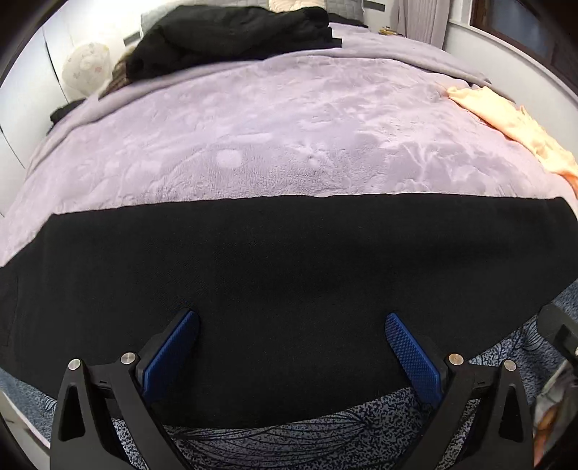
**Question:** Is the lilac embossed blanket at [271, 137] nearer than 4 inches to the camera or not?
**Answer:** No.

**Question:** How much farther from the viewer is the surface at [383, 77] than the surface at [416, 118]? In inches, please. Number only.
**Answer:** 2.8

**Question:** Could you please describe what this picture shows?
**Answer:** A robot gripper is held over a black piece of fabric spread out on a bed with a lilac cover, with other cloth items lying around it.

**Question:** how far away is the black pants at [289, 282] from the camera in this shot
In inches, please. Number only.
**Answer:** 4.1

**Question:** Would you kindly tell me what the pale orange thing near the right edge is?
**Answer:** It is a piece of crumpled peach-coloured cloth.

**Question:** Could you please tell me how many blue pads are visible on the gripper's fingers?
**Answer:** Two blue pads

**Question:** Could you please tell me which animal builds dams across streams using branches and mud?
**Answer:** The beaver

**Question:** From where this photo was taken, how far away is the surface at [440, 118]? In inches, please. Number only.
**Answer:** 7.5

